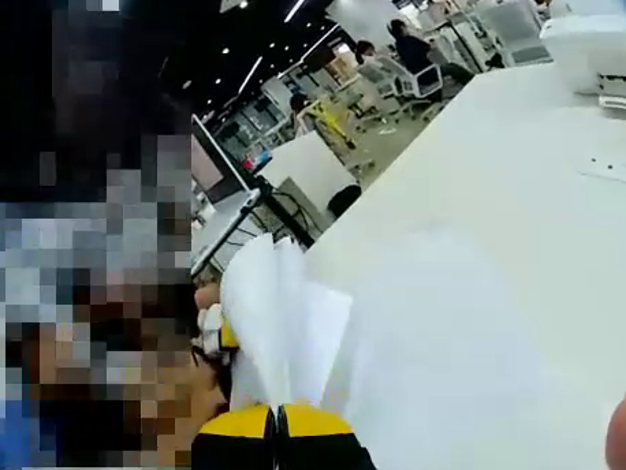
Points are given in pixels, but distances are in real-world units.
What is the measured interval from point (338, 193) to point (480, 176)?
177.1cm

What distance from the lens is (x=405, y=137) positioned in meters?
2.928

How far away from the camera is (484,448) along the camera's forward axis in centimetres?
14.4

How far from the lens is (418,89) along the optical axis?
8.467 feet

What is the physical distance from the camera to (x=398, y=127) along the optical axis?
333.9 centimetres

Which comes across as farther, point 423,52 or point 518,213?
point 423,52

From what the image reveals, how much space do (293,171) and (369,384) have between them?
1897 millimetres

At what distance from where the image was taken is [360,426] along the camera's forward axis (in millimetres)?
228

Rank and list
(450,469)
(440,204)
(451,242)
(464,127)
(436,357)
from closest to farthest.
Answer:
(450,469), (436,357), (451,242), (440,204), (464,127)

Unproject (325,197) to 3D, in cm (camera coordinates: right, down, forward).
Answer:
(10.0, -28.4, 215.6)

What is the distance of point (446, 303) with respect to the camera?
0.284 meters

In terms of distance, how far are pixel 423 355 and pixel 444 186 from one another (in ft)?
1.003

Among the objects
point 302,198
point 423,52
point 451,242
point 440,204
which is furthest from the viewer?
point 423,52

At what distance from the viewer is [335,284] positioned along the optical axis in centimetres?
44.5

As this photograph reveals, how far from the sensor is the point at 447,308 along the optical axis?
0.915 ft

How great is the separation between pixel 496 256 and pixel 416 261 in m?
0.114

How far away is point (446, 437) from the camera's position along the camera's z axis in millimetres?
172

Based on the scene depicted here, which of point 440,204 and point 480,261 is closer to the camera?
point 480,261

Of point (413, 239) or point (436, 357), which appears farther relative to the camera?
point (413, 239)

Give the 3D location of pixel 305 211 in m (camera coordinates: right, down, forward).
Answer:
(-0.051, -0.168, 2.008)

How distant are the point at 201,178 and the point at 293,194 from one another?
1.167 metres

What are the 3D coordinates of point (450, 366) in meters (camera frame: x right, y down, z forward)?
(0.132, 0.115, 0.225)

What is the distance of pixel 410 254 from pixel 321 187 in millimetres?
1785
